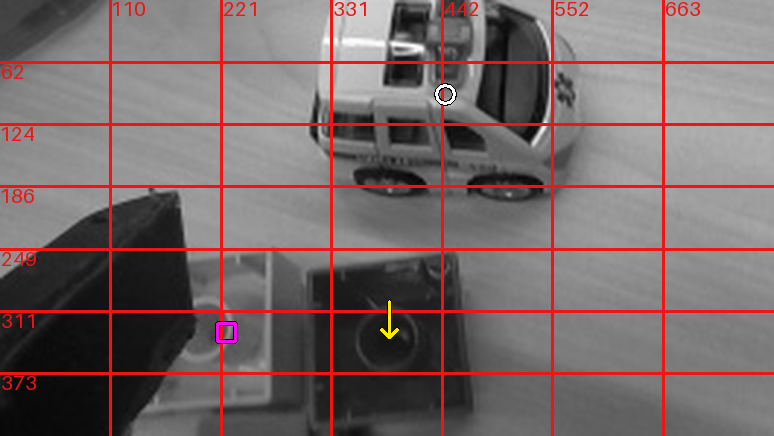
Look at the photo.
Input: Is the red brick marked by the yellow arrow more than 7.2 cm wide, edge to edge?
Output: nope
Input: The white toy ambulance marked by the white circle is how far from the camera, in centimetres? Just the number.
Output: 12.8
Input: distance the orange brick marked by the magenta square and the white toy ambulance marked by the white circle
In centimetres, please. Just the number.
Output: 6.6
